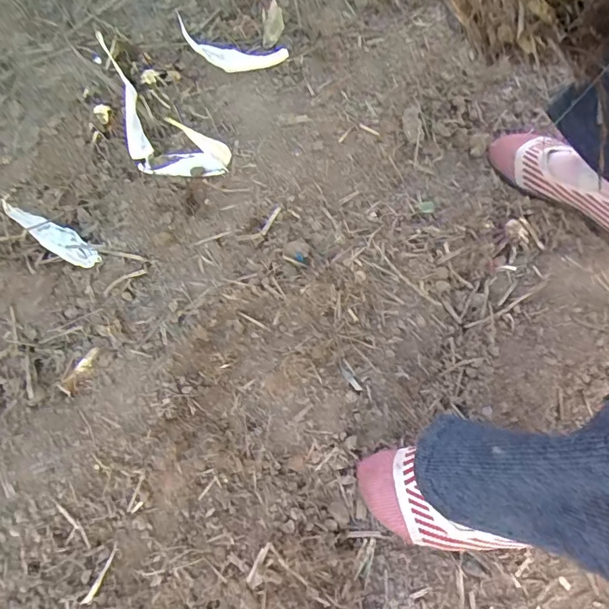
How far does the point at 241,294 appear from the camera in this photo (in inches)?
21.78

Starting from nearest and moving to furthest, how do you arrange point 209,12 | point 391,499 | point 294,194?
point 391,499 < point 294,194 < point 209,12

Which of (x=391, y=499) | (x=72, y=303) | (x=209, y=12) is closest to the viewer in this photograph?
(x=391, y=499)

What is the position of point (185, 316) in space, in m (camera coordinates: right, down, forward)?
(-0.140, 0.015, 0.538)

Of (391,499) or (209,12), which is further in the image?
(209,12)

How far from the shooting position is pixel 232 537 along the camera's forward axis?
439 mm

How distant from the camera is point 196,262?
1.906 ft

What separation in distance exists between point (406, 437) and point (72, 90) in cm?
66.4

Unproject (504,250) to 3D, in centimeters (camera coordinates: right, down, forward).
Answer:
(25.8, -6.9, 58.9)

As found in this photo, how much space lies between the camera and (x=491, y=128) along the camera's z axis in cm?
65.3

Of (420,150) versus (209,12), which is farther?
(209,12)

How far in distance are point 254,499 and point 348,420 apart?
0.13 meters

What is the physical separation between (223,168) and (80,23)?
33.7cm

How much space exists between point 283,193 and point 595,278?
1.341 ft

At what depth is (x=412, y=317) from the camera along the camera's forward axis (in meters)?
0.56

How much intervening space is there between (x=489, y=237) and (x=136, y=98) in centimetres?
54.4

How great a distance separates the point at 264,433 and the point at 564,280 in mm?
413

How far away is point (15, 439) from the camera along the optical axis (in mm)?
479

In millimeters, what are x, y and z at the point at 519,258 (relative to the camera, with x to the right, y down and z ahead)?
(278, -59, 591)

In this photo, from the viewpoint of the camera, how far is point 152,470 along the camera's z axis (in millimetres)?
472

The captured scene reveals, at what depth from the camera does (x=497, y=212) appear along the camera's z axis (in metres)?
0.59

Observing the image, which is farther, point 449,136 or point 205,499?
point 449,136

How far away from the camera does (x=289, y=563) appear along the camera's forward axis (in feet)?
1.39
